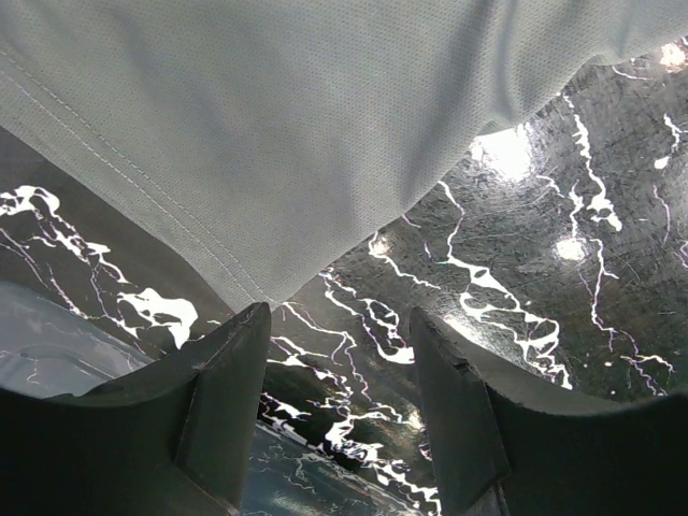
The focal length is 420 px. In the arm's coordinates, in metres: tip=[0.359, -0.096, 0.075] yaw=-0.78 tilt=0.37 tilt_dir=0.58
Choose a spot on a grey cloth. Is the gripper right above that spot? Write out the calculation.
Grey cloth: pixel (261, 131)
Where the gripper would land: (331, 238)
Error right in the picture: about -0.029 m
Error up in the picture: about 0.051 m
Picture right, in the arm's axes = (cos(yaw), sin(yaw)) = (cos(-0.78), sin(-0.78)) = (0.711, -0.703)
Picture up, in the arm's axes = (-sin(yaw), cos(yaw)) = (0.703, 0.711)
Move = error right * picture right + error up * picture up = -0.029 * (0.711, -0.703) + 0.051 * (0.703, 0.711) = (0.015, 0.057) m
Target = tip + move = (0.359, -0.096) + (0.015, 0.057) = (0.374, -0.039) m
Length of the move = sqrt(0.015^2 + 0.057^2) = 0.059 m
Lined up (within 0.02 m)? 0.059 >= 0.02, so no
